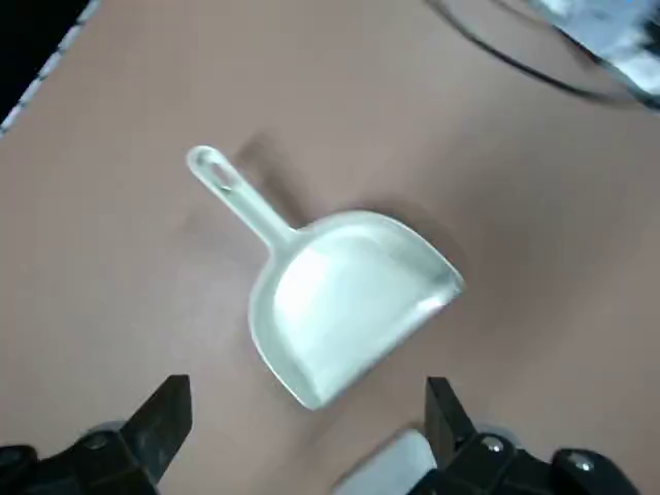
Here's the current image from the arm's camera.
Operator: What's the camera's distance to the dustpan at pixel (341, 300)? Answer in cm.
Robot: 46.5 centimetres
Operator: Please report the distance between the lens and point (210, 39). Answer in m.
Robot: 0.455 metres
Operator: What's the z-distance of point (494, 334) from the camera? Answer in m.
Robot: 0.460 metres
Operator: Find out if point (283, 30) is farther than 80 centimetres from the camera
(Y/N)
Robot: N
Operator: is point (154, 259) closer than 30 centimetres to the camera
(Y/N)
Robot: N
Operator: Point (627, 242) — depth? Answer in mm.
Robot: 448 millimetres
